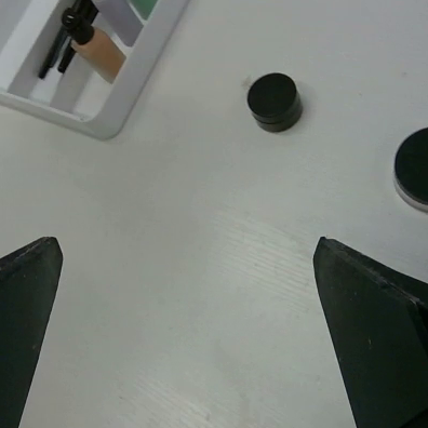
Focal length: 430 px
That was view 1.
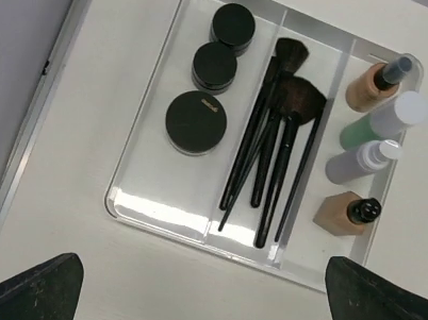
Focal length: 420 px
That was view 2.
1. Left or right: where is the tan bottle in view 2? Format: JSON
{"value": "right"}
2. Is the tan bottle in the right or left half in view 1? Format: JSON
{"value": "left"}
